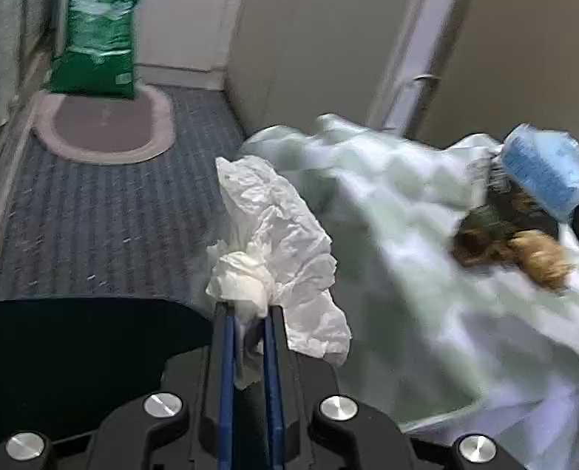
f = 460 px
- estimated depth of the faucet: no faucet visible
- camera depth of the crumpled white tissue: 146 millimeters
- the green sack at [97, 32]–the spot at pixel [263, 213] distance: 1262 millimeters
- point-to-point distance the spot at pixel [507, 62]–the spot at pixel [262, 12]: 833 millimeters
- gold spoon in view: no
